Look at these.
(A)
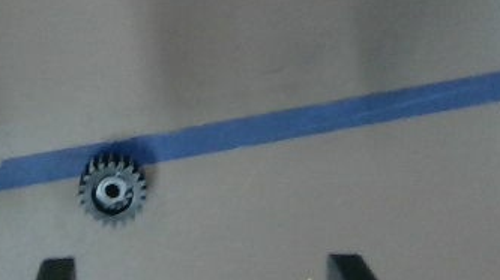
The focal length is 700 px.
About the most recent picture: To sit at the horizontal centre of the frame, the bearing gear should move right.
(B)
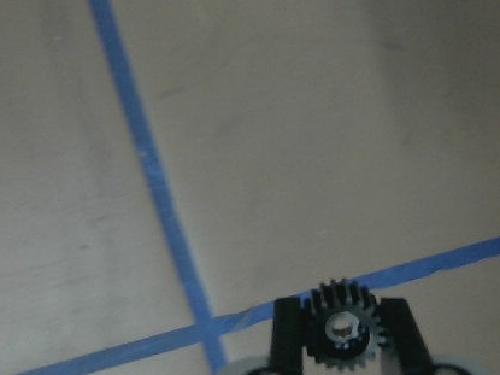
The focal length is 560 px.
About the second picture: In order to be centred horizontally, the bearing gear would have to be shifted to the left.
